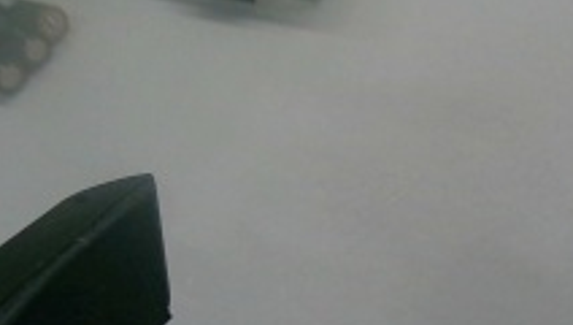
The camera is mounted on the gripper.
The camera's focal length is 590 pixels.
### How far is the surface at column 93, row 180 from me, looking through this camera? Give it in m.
It's 0.214 metres away.

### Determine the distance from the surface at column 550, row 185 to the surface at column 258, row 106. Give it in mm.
104 millimetres or so.

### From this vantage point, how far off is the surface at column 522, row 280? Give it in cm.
About 15.3 centimetres from the camera.

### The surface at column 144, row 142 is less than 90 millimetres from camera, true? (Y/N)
N

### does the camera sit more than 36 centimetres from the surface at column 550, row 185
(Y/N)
N

